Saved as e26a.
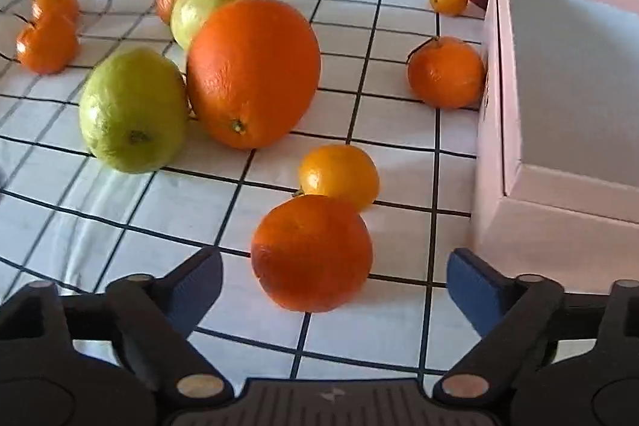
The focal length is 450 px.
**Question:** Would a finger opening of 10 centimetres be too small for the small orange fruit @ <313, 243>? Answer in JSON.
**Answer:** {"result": false}

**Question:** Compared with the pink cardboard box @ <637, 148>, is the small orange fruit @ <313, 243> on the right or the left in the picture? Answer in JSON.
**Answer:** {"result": "left"}

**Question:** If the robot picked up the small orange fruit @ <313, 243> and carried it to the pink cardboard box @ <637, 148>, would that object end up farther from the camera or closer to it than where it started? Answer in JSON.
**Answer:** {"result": "farther"}

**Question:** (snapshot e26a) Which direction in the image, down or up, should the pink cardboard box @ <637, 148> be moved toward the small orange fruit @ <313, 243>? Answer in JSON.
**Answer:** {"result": "down"}

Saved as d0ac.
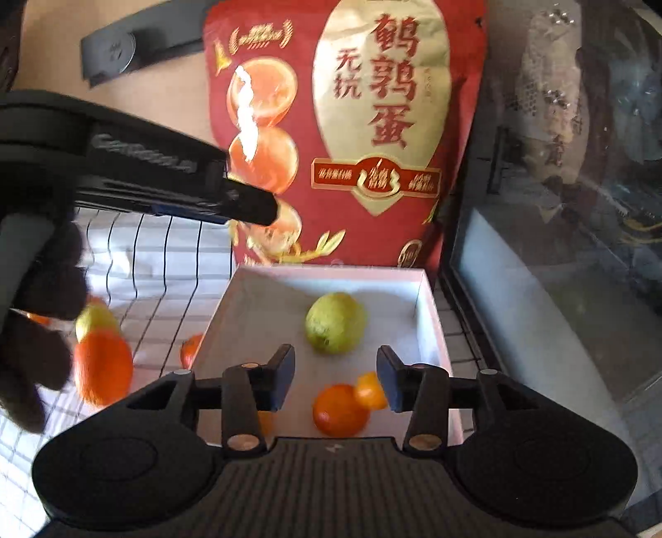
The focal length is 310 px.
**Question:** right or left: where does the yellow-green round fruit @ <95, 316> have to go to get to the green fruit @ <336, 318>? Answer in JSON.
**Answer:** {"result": "right"}

